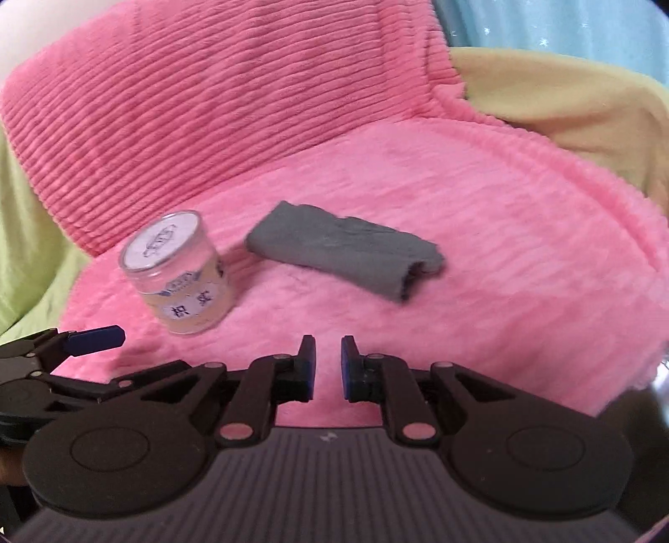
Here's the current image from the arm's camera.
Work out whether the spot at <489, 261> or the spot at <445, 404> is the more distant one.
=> The spot at <489, 261>.
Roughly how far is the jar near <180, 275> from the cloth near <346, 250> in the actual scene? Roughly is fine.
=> About 5 in.
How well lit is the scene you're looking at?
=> Brightly and evenly lit
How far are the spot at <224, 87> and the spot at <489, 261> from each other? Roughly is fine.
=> About 18 in.
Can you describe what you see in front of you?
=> A clear, labelled jar with a pale lid and a rolled grey cloth sit on a pink fuzzy blanket, with black gripper parts in the foreground and green, yellow and blue fabrics behind.
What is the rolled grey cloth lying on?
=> A pink blanket
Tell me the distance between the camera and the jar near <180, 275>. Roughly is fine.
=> About 9 in.
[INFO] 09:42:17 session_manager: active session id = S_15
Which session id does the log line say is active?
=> The active session id is S_15.
